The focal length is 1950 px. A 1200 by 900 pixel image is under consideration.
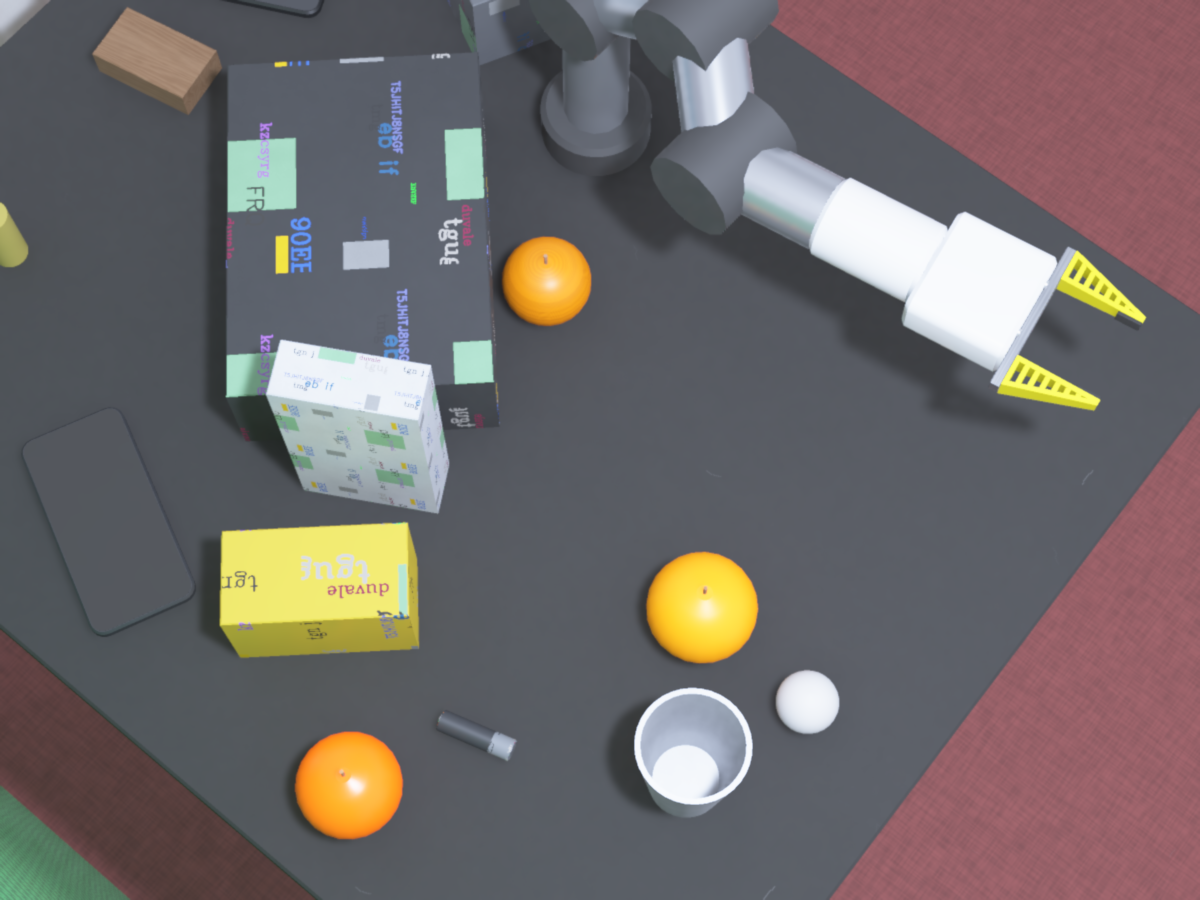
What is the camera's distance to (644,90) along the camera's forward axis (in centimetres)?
138.3

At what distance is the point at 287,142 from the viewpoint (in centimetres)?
131.4

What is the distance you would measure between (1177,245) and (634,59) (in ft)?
3.487

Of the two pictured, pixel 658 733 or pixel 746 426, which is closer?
pixel 658 733

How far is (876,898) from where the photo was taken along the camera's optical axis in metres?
2.000

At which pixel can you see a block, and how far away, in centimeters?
(157, 60), 140.0 centimeters

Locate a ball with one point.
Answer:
(807, 702)

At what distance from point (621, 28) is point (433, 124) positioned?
0.173 metres

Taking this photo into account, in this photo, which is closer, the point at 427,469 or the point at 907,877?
the point at 427,469

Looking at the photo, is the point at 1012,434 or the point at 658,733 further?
the point at 1012,434

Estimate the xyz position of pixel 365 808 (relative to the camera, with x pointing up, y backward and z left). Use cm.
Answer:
(-21.6, -117.8, 14.2)

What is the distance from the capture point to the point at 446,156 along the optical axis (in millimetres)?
1310

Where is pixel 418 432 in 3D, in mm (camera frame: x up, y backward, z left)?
(10, -1167, 108)

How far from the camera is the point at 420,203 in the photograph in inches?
51.08

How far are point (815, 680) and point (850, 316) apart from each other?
274 millimetres

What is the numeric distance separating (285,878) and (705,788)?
0.893 metres

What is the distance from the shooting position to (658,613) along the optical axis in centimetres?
122.6

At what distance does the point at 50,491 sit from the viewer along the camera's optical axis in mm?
1298

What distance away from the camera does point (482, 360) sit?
4.122 ft
